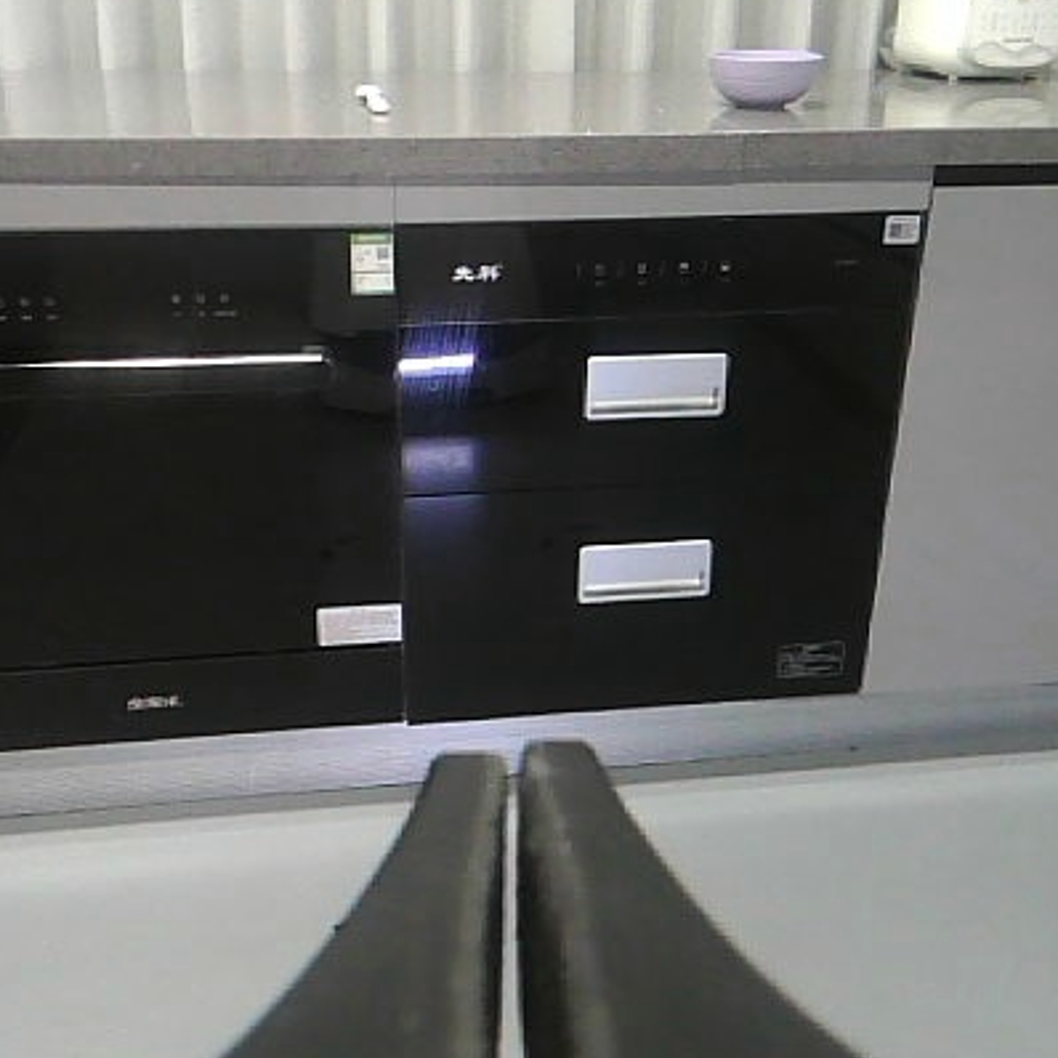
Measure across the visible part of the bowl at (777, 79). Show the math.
Actual size ~ 11.4 cm
Opposite edges: (713, 79), (814, 79)
Size in the image = 814 - 713 = 101 px
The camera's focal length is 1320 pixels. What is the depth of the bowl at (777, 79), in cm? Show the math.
Distance = focal length * actual size / size in the image = 1320 * 11.4 / 101 = 149.0 cm
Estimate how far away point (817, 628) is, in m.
1.672
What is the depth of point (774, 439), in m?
1.549
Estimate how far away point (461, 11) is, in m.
1.899
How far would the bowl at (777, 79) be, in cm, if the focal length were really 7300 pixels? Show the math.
Distance = focal length * actual size / size in the image = 7300 * 11.4 / 101 = 824.0 cm
